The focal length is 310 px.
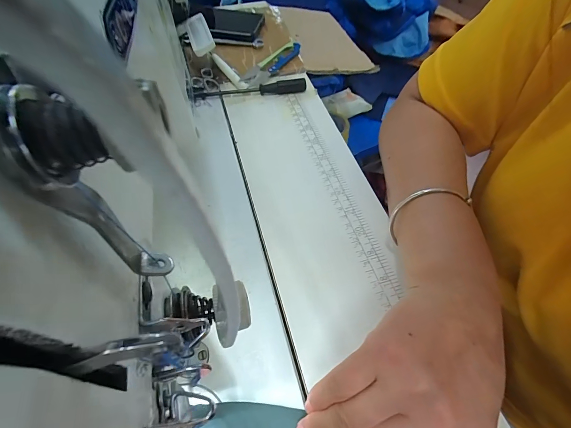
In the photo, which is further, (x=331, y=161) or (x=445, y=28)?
(x=445, y=28)

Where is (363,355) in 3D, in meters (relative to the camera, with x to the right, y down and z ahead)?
(0.042, 0.076, 0.161)

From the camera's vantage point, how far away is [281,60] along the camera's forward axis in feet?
1.417

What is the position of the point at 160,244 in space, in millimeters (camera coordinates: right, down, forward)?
(-112, 28, 279)

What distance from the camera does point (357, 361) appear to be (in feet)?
0.531

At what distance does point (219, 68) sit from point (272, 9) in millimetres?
204

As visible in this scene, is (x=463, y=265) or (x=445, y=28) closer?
(x=463, y=265)

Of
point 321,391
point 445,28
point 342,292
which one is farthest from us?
point 445,28

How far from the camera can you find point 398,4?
745 millimetres

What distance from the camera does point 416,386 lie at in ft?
0.478

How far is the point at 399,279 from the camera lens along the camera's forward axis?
0.255 m

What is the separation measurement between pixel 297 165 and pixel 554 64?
219 millimetres

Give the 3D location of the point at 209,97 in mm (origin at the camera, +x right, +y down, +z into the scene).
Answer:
(-97, -149, 400)

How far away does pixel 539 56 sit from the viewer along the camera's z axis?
202mm

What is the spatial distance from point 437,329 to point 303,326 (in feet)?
0.348

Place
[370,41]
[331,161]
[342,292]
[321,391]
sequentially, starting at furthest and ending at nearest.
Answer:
[370,41]
[331,161]
[342,292]
[321,391]

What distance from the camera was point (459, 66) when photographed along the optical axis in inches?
9.88

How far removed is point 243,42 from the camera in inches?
18.12

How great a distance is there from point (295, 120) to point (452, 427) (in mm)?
327

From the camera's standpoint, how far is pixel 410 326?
0.540 ft

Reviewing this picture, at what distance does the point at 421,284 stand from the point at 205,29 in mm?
352

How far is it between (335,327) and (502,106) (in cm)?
21.9
